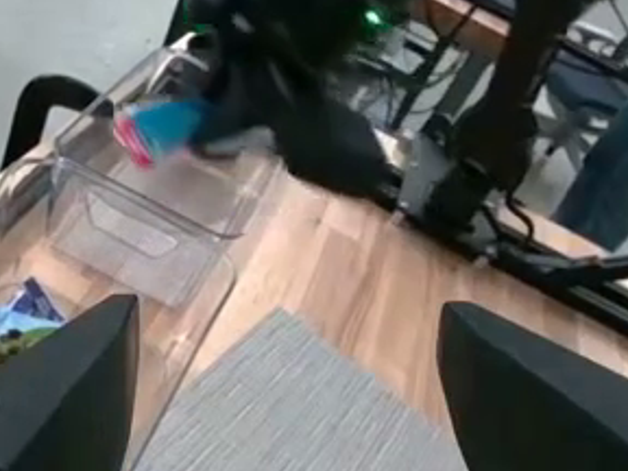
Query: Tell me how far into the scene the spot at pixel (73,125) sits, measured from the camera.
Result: 0.594m
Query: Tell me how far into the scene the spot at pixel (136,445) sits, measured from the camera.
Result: 0.470m
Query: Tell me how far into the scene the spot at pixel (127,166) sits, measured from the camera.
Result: 0.693m
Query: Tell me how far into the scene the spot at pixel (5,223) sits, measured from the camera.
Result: 0.545m
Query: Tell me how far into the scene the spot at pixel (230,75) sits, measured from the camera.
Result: 0.382m
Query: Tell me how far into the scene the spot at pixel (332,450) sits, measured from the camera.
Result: 0.545m
